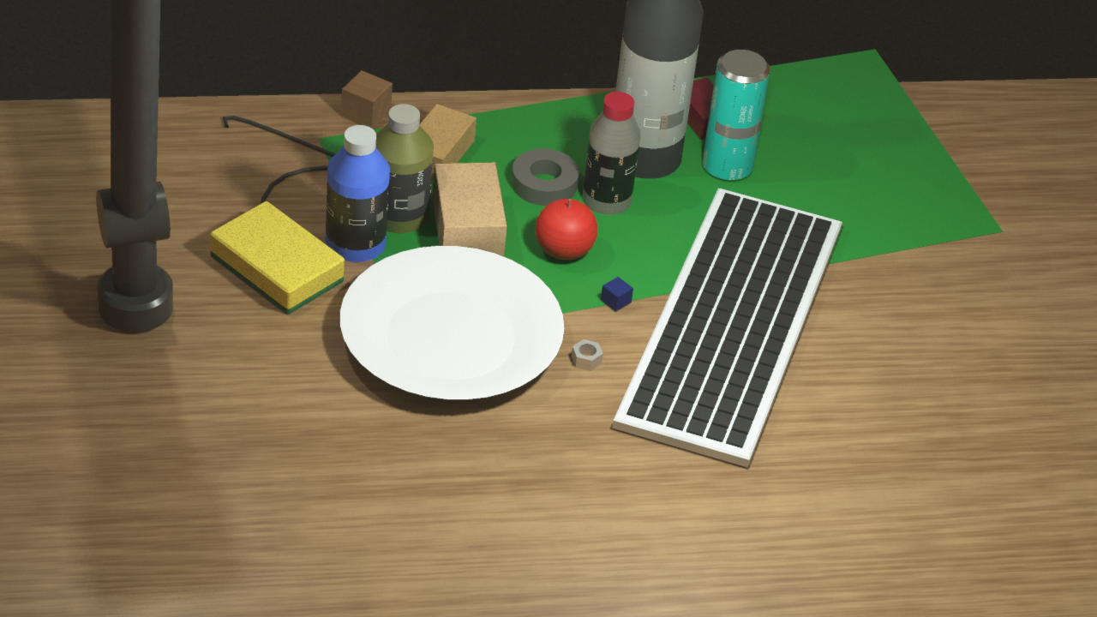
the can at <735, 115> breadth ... 5 centimeters
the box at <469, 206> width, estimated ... 7 centimeters
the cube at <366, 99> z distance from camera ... 277 centimeters
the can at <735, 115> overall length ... 14 centimeters
